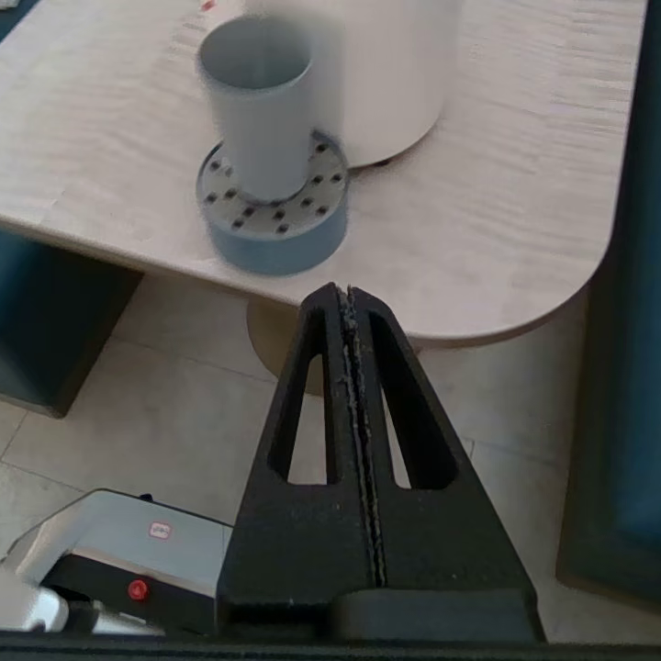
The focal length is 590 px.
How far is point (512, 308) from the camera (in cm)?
44.0
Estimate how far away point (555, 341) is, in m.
1.252
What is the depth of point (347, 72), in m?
0.433
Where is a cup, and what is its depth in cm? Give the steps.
Location: (254, 56)
Edge pixels: (212, 110), (313, 106)
Apparent span = sqrt((313 - 212)^2 + (110 - 106)^2) = 101 px
True span ≈ 6.6 cm
Distance = focal length * true span / apparent span = 590 * 6.6 / 101 = 38.6 cm
